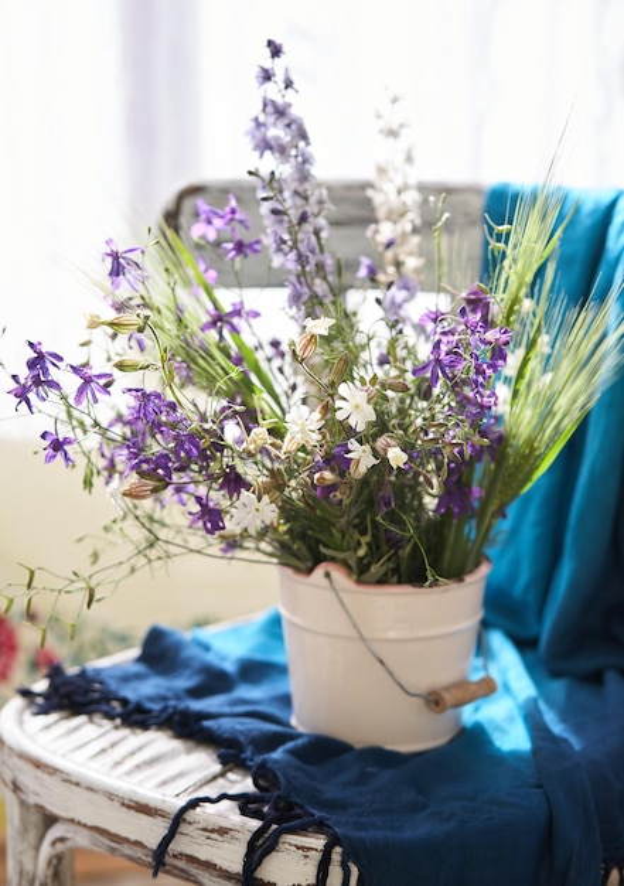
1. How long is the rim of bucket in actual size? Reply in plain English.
End to end, the rim of bucket spans about 0.5 ft.
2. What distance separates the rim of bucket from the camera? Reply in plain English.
The rim of bucket appears at a camera distance of 4.2 ft.
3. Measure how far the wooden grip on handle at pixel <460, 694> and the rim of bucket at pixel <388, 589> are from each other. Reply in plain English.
As the crow flies, the wooden grip on handle at pixel <460, 694> to the rim of bucket at pixel <388, 589> is 0.3 ft.
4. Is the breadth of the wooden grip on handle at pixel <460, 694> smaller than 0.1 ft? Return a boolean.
true
